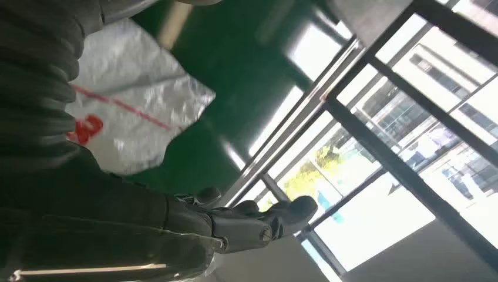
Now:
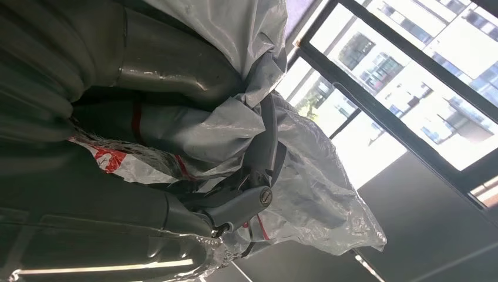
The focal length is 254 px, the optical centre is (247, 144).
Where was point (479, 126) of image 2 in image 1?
out of view
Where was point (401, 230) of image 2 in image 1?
out of view
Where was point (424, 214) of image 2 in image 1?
out of view
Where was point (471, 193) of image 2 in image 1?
out of view
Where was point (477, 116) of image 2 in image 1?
out of view
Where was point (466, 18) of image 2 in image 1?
out of view
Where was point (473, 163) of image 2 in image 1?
out of view
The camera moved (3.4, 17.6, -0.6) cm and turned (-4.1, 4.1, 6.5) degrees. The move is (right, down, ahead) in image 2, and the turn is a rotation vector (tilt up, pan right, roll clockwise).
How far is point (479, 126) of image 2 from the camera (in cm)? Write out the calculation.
Same point in image 1: out of view, so can't triangulate
Estimated depth ≈ 143.0 cm
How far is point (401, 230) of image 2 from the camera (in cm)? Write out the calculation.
Same point in image 1: out of view, so can't triangulate
Estimated depth ≈ 160.8 cm
